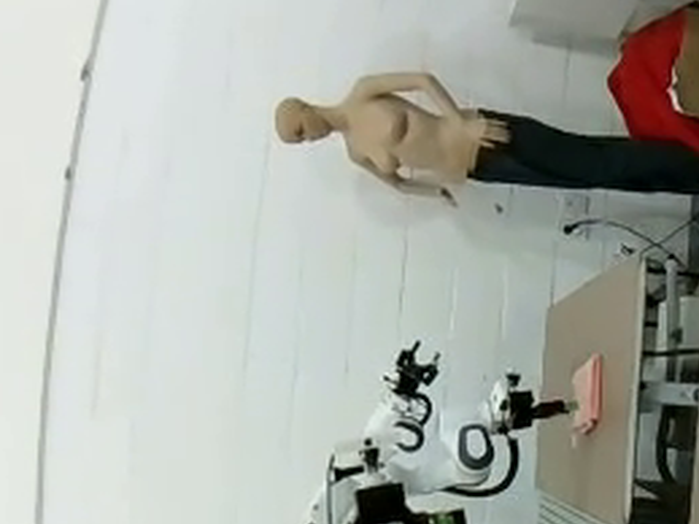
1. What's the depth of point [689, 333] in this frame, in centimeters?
261.3 centimeters.
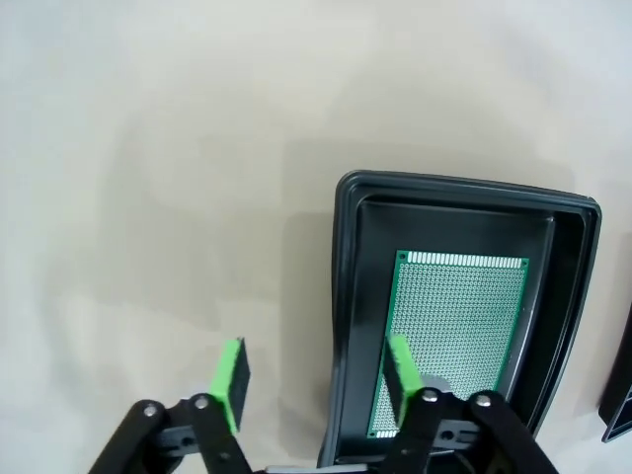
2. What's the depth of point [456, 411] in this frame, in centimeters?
9.5 centimeters.
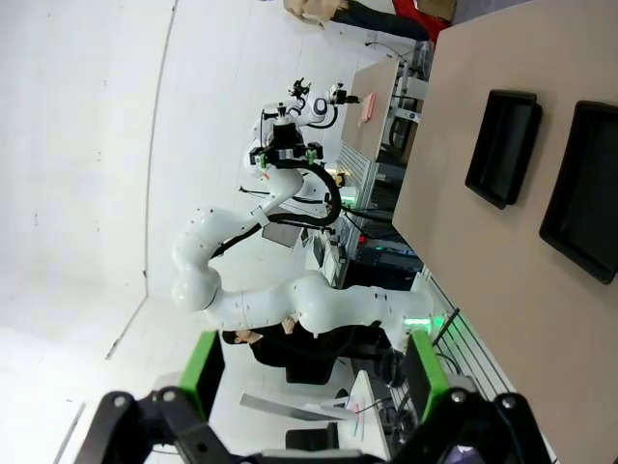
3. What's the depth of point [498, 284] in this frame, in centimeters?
49.5 centimeters.
